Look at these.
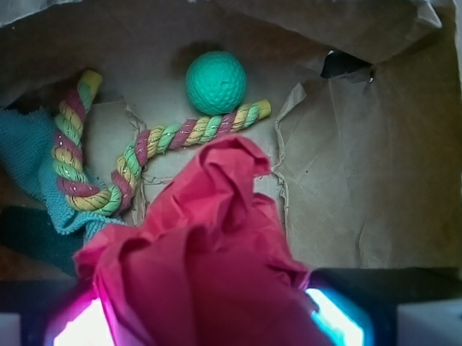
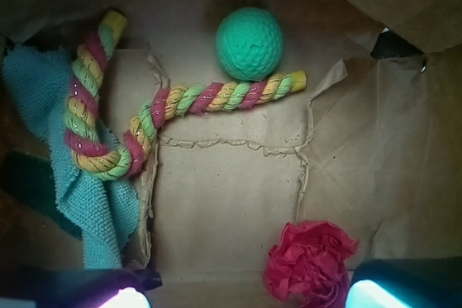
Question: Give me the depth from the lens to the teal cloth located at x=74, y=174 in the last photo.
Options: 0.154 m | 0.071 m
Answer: 0.154 m

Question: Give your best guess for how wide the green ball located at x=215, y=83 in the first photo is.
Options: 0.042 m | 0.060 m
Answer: 0.042 m

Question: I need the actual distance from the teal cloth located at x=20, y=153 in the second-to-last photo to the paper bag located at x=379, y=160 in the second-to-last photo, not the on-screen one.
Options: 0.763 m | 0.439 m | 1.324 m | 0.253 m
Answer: 0.253 m

